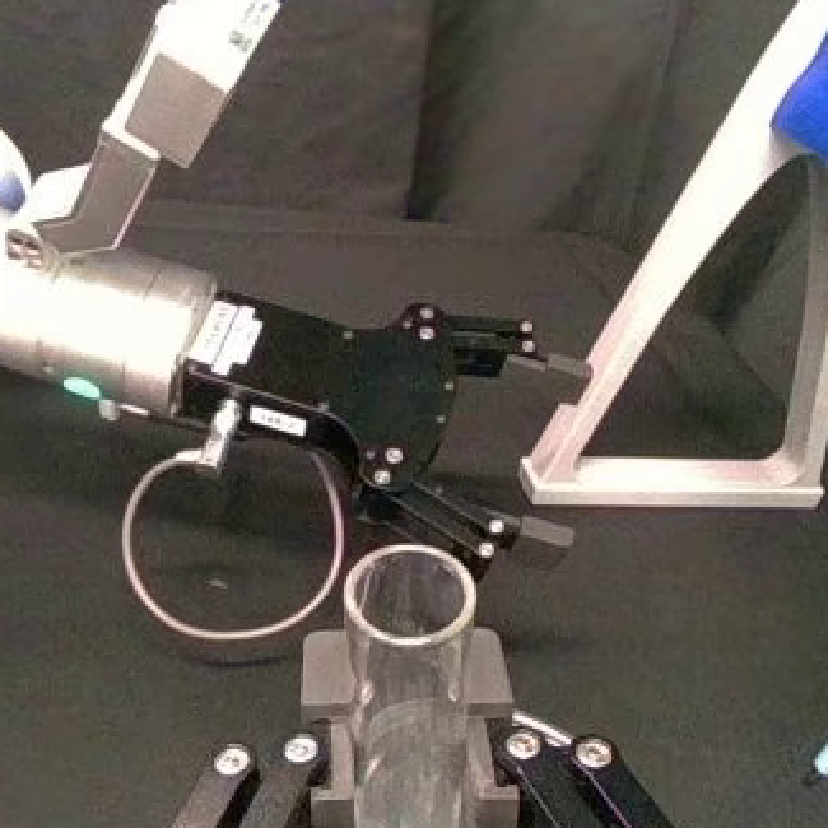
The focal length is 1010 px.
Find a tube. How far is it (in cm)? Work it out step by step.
Location: (411, 597)
Endpoints: (352, 705), (467, 705)
Size in pixels = 467 − 352 = 115 px
Real size ≈ 1.6 cm
Depth = focal length × real size / size in pixels = 1010 × 1.6 / 115 = 14.1 cm
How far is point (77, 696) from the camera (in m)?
0.379
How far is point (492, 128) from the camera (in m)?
0.819
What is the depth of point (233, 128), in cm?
79.6
